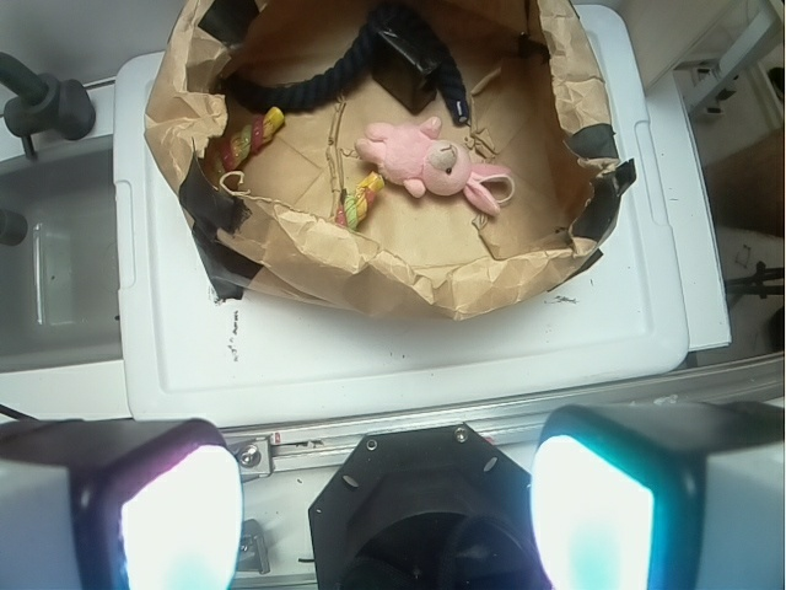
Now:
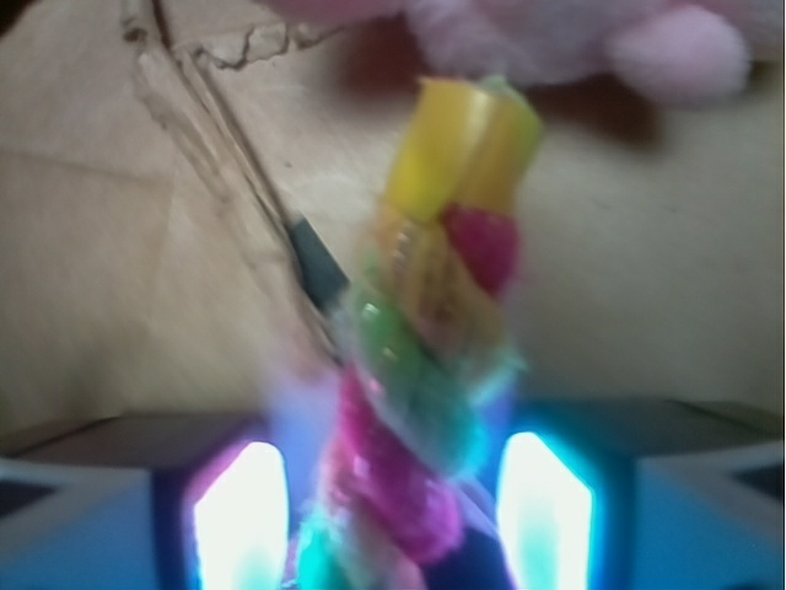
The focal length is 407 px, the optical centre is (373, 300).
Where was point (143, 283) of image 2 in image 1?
[304, 190]
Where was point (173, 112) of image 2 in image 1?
[329, 158]
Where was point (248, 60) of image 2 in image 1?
[350, 155]
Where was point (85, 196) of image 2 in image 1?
[299, 165]
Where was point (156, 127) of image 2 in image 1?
[324, 159]
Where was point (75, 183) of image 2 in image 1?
[298, 162]
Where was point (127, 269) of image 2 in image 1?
[302, 186]
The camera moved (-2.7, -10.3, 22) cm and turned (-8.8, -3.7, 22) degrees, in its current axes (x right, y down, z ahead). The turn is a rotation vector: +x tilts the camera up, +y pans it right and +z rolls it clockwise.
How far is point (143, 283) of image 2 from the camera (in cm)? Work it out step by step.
Same point in image 1: (304, 190)
Lens distortion: small
Without the rotation = (304, 190) rotated by (8.8, 3.7, -22) degrees = (278, 154)
Shift in x = 278 - 143 = 135 px
Pixels from centre = 278 - 373 = -95 px
Depth = (focal length × move right - pixels from centre × move ahead) / shift = (407 × (-2.7) - (-95) × 22) / 135 = (-1098.9 - (-2090)) / 135 = 991.1 / 135 = 7.3 cm
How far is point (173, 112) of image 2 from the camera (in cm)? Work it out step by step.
Same point in image 1: (329, 158)
Lens distortion: small
Without the rotation = (329, 158) rotated by (8.8, 3.7, -22) degrees = (288, 111)
Shift in x = 288 - 173 = 115 px
Pixels from centre = 288 - 373 = -85 px
Depth = (focal length × move right - pixels from centre × move ahead) / shift = (407 × (-2.7) - (-85) × 22) / 115 = (-1098.9 - (-1870)) / 115 = 771.1 / 115 = 6.7 cm
